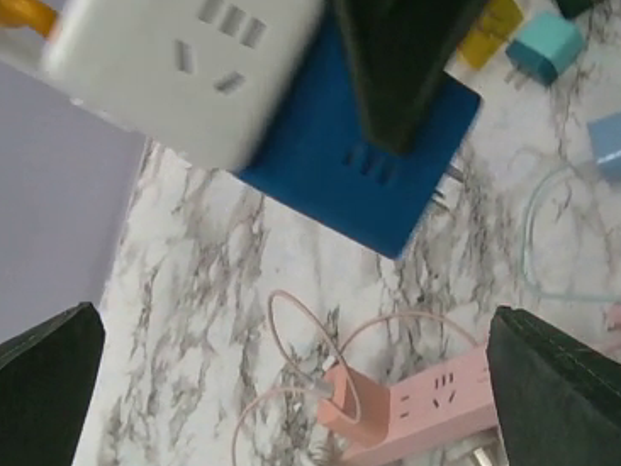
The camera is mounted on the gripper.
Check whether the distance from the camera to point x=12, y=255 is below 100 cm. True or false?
True
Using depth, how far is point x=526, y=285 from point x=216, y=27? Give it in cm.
36.6
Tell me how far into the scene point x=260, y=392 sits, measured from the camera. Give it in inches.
23.3
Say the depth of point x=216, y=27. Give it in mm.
175
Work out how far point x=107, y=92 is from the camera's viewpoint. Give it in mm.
176
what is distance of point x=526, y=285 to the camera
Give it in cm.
47.9
